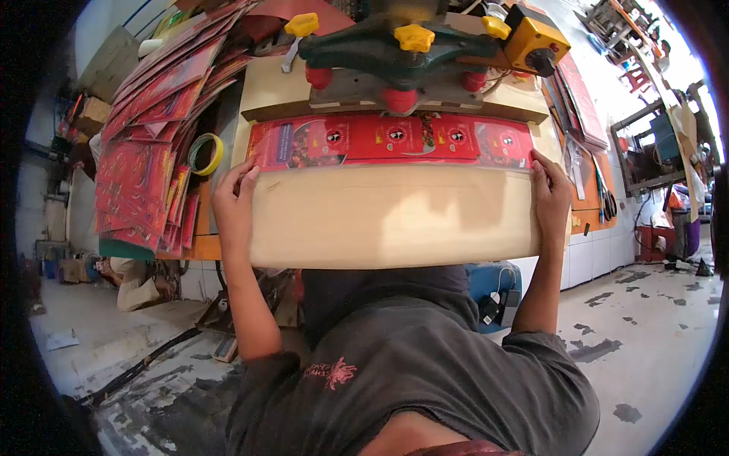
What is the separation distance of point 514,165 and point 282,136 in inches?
16.72

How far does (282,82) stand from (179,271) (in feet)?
5.16

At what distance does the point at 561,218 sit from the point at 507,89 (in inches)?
11.48

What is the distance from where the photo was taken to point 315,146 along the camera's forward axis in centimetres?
37.0

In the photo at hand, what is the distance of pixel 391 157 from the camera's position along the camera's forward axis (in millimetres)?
366

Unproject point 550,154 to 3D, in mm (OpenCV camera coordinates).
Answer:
(369, -141, 368)

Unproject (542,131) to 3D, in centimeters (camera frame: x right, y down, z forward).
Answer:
(36.5, -19.4, 37.7)

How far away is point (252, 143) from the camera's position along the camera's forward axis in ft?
1.24

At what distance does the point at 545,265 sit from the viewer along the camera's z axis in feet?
1.11

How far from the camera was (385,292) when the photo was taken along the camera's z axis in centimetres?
49.1

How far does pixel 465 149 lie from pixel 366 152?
171 mm

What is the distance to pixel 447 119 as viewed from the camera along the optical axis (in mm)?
377

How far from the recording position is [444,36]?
198 mm

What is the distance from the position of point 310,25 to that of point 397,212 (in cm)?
28.8

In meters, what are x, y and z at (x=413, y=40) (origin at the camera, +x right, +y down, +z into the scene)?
(0.036, -0.162, 0.160)

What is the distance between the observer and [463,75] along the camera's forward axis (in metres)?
0.25

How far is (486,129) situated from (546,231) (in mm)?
215

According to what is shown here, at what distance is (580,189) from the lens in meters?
0.36
